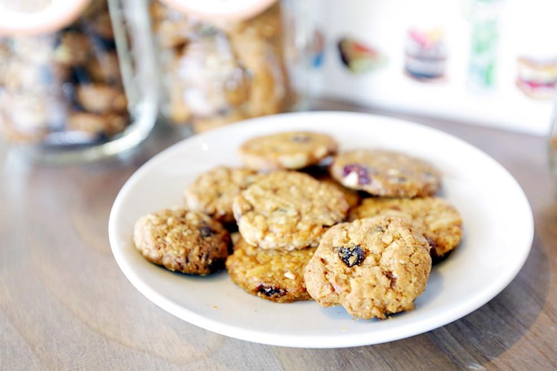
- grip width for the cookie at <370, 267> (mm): 58
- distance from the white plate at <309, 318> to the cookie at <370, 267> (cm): 4
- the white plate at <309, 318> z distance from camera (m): 0.38
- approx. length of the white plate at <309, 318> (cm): 21
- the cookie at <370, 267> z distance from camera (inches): 15
